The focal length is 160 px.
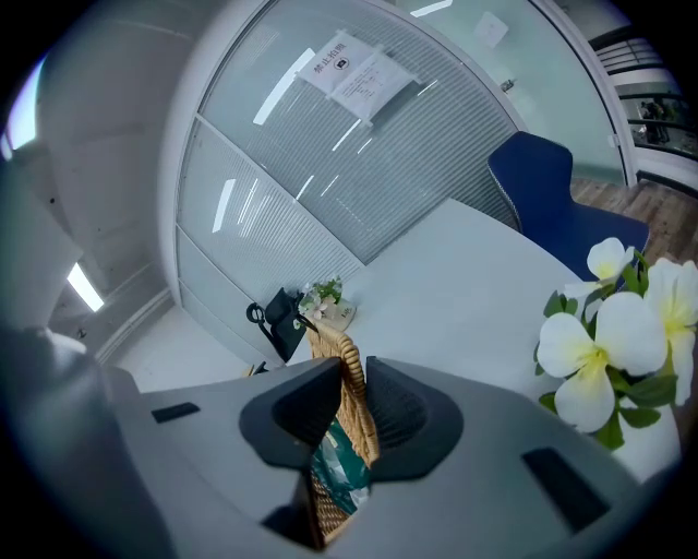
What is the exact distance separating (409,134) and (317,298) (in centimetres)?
78.2

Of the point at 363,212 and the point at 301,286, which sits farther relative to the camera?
the point at 301,286

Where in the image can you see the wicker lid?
(333, 346)

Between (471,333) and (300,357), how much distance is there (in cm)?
70.6

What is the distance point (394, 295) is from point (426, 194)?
0.537 m

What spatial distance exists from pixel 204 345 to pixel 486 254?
3.824 m

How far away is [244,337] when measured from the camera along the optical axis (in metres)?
1.965

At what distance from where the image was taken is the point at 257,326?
1.677 m

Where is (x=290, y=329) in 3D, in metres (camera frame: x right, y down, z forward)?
(-0.474, 0.402, 1.183)

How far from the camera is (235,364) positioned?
2470mm

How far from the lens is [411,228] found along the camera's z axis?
79.0 cm

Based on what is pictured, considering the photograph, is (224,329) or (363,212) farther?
(224,329)

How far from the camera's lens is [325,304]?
1.684ft

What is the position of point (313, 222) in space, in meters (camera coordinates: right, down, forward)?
(-0.219, -0.301, 0.880)

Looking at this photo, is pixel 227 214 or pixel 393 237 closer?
pixel 393 237

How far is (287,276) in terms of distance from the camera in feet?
3.778

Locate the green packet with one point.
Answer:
[339, 471]

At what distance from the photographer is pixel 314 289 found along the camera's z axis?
579mm

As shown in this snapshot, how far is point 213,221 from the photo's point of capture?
105.3 cm
